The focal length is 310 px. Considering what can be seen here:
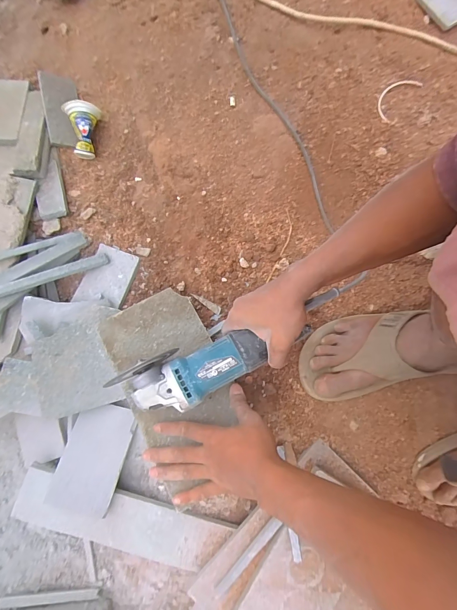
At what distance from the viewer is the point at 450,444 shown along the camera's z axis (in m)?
0.50

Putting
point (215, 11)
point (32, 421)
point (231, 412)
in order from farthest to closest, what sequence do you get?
point (215, 11) > point (32, 421) > point (231, 412)

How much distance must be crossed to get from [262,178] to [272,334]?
0.34m

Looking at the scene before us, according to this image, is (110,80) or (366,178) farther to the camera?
(110,80)

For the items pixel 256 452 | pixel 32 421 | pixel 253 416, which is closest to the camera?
pixel 256 452

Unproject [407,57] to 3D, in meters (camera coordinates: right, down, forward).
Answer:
(0.327, -0.452, 0.560)

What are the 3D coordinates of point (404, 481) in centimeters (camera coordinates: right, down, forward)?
(29.9, 30.0, 52.0)

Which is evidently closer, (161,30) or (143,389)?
(143,389)

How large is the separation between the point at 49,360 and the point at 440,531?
0.52 meters

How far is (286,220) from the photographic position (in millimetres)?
559

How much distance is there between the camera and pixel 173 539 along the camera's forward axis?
0.47 m

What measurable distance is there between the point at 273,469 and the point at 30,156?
670 millimetres

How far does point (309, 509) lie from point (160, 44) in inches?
32.36

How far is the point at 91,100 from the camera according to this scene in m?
0.65

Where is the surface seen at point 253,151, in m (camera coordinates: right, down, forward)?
(0.045, -0.282, 0.564)

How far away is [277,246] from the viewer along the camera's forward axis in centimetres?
54.8

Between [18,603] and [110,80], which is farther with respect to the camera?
[110,80]

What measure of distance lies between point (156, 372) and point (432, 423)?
1.478ft

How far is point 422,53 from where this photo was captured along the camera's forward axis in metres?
0.56

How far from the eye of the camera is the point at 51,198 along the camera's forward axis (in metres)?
0.58

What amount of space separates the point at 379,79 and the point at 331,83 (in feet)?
0.29

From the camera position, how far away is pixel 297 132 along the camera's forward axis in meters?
0.56

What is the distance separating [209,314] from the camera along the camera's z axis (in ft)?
1.80
